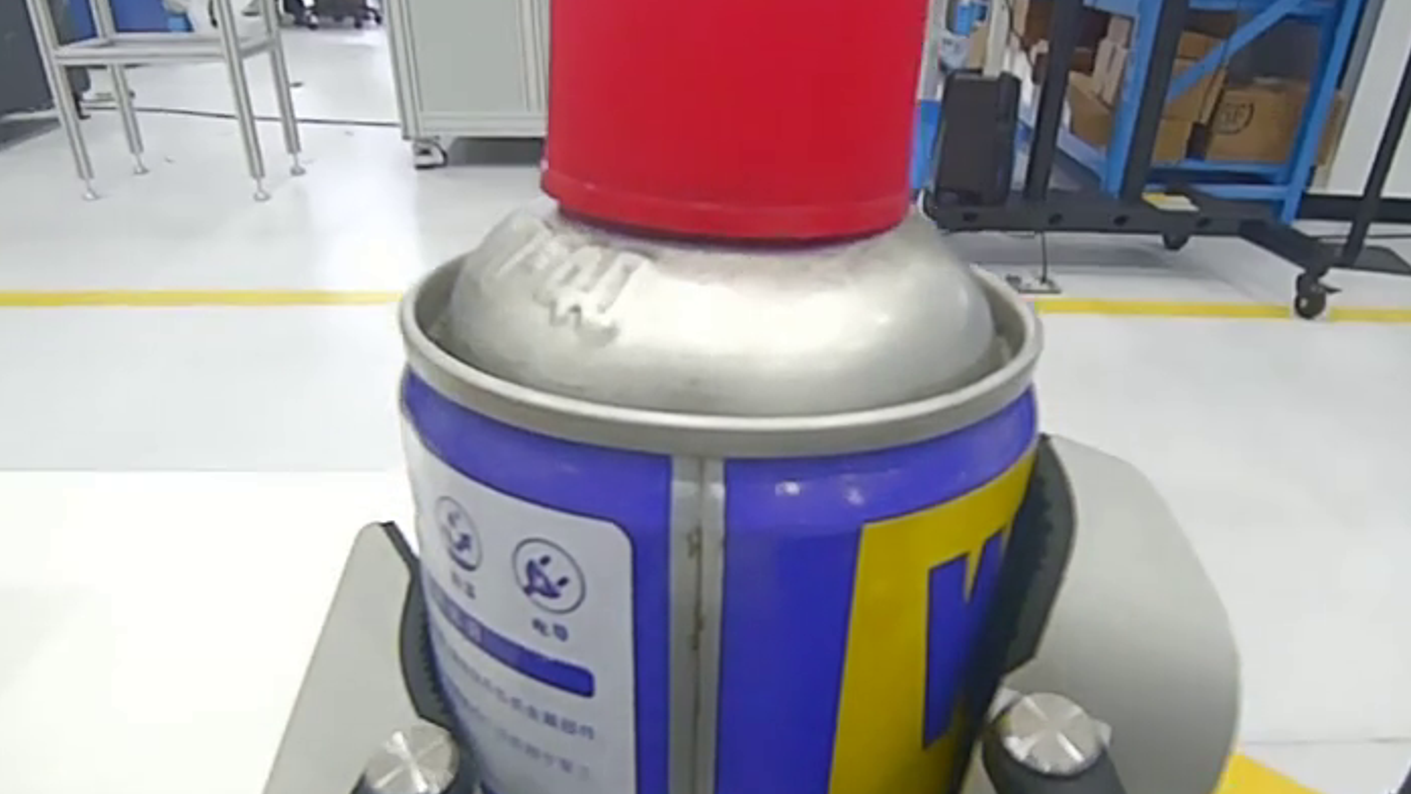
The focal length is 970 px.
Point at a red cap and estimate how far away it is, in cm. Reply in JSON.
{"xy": [735, 7], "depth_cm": 7.4}
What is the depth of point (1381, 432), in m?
1.78
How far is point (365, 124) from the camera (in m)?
3.33
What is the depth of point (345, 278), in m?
2.22
